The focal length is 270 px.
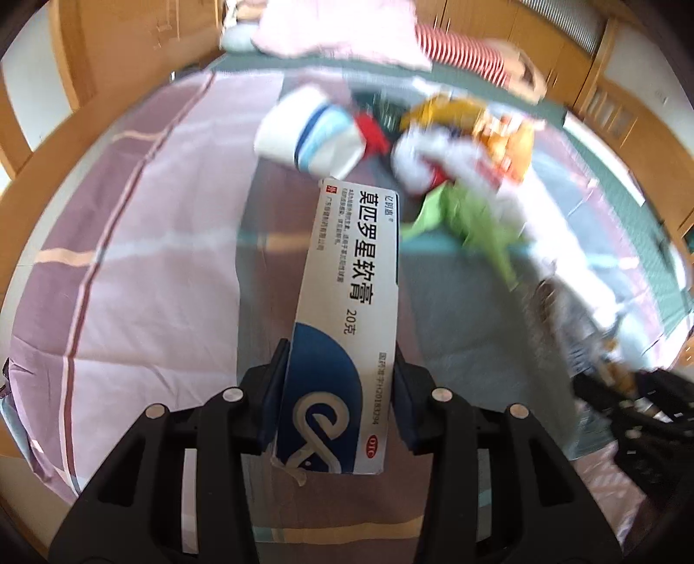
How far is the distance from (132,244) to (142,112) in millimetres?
310

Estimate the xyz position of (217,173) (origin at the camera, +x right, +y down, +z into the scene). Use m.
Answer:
(-0.117, -0.104, 0.231)

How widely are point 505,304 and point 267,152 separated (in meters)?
0.251

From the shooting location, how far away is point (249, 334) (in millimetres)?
159

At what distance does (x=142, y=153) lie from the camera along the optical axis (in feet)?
0.810

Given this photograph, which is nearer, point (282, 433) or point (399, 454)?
point (282, 433)

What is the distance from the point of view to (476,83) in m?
0.577

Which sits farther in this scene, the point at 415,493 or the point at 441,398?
the point at 415,493

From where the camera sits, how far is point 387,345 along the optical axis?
0.099 metres

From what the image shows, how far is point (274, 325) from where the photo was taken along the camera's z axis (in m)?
0.164

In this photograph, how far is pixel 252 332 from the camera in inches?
6.28

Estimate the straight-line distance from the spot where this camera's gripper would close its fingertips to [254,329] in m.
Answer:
0.059

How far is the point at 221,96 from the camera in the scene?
33.8 centimetres

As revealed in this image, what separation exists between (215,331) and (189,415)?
9.3 cm

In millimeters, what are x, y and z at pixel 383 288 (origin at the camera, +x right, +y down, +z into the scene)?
(19, 4, 108)

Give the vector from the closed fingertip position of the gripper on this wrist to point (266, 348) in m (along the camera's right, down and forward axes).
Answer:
(-0.042, 0.008, 0.025)

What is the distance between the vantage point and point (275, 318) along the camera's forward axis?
166mm

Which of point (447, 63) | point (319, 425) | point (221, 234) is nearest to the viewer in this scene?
point (319, 425)

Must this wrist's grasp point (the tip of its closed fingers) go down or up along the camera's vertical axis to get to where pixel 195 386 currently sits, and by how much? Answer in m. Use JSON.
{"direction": "down", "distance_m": 0.031}

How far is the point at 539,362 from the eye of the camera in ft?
0.537

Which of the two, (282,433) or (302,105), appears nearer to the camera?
(282,433)

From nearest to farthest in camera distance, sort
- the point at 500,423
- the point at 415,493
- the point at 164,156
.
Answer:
the point at 500,423
the point at 415,493
the point at 164,156

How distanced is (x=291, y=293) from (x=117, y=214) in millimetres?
208

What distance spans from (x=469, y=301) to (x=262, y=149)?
22.6 centimetres

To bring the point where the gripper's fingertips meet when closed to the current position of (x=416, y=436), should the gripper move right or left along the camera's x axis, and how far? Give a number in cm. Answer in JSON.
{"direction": "right", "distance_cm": 2.3}

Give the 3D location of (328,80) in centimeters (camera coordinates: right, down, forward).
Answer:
(-1.4, -36.6, 39.2)

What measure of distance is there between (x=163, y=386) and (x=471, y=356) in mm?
207
